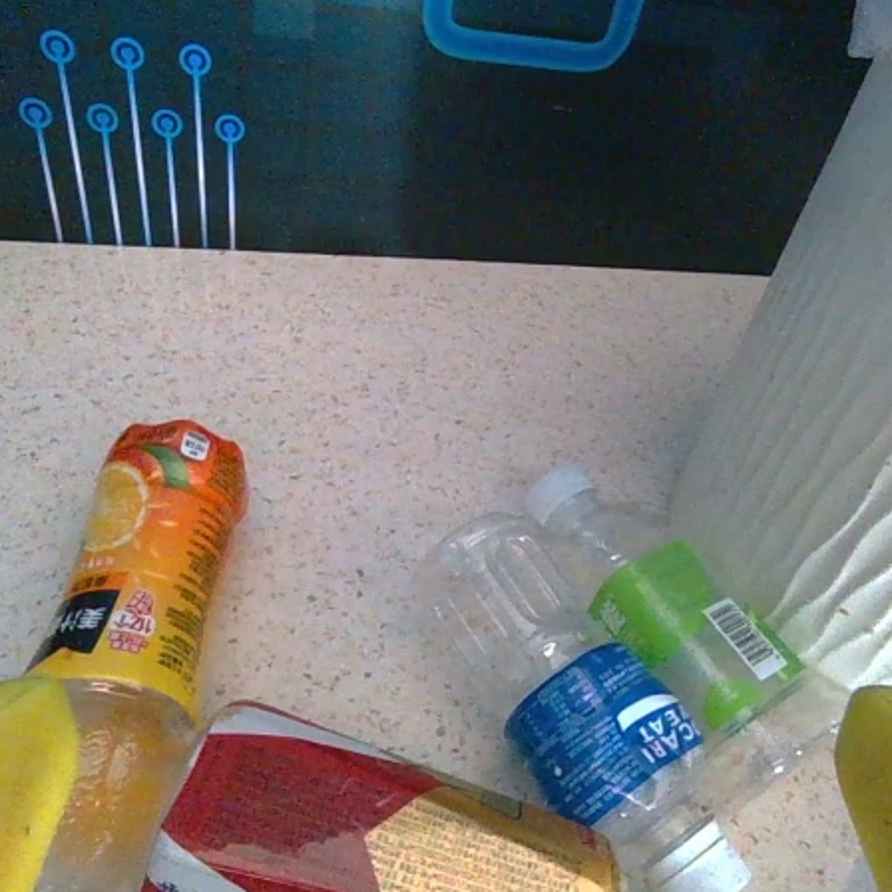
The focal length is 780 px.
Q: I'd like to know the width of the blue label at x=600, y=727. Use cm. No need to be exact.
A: ~6 centimetres.
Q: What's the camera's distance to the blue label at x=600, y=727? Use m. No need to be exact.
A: ~0.27 metres.
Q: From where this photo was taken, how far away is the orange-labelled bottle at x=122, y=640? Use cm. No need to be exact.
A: ~26 centimetres.
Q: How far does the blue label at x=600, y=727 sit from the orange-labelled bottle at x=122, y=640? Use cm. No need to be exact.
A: ~17 centimetres.
